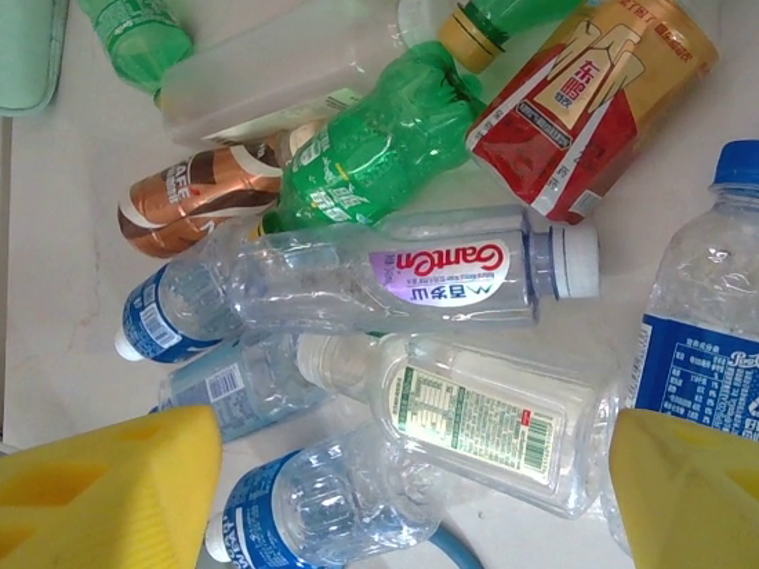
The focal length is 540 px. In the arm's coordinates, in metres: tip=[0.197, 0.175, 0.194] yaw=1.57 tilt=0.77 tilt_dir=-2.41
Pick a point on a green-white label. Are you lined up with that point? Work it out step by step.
Green-white label: pixel (133, 11)
Going straight down, the gripper lands at: (632, 340)
Offset right in the image ≈ -0.333 m
Offset up in the image ≈ 0.226 m
Image right, in the arm's axes = (cos(yaw), sin(yaw)) = (cos(1.57), sin(1.57)) = (0.001, 1.000)
Image up, in the arm's axes = (-sin(yaw), cos(yaw)) = (-1.000, 0.001)
Move = offset right * image right + offset up * image up = -0.333 * (0.001, 1.000) + 0.226 * (-1.000, 0.001) = (-0.226, -0.333) m
Target = tip + move = (0.197, 0.175) + (-0.226, -0.333) = (-0.029, -0.158) m
Distance to move = sqrt((-0.226)^2 + (-0.333)^2) = 0.402 m
Lined up (within 0.02 m)? 0.402 >= 0.02, so no
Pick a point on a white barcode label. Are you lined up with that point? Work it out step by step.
White barcode label: pixel (155, 323)
Going straight down, the gripper lands at: (632, 340)
Offset right in the image ≈ -0.277 m
Offset up in the image ≈ -0.001 m
Image right, in the arm's axes = (cos(yaw), sin(yaw)) = (cos(1.57), sin(1.57)) = (0.001, 1.000)
Image up, in the arm's axes = (-sin(yaw), cos(yaw)) = (-1.000, 0.001)
Move = offset right * image right + offset up * image up = -0.277 * (0.001, 1.000) + (-0.001) * (-1.000, 0.001) = (0.001, -0.277) m
Target = tip + move = (0.197, 0.175) + (0.001, -0.277) = (0.198, -0.102) m
Distance to move = sqrt(0.001^2 + (-0.277)^2) = 0.277 m
Lined up (within 0.02 m)? 0.277 >= 0.02, so no
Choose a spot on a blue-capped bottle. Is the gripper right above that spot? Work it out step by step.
Blue-capped bottle: pixel (729, 340)
Going straight down, the gripper lands at: (632, 340)
Offset right in the image ≈ 0.041 m
Offset up in the image ≈ 0.007 m
Image right, in the arm's axes = (cos(yaw), sin(yaw)) = (cos(1.57), sin(1.57)) = (0.001, 1.000)
Image up, in the arm's axes = (-sin(yaw), cos(yaw)) = (-1.000, 0.001)
Move = offset right * image right + offset up * image up = 0.041 * (0.001, 1.000) + 0.007 * (-1.000, 0.001) = (-0.007, 0.041) m
Target = tip + move = (0.197, 0.175) + (-0.007, 0.041) = (0.190, 0.216) m
Distance to move = sqrt((-0.007)^2 + 0.041^2) = 0.042 m
Lined up (within 0.02 m)? 0.042 >= 0.02, so no
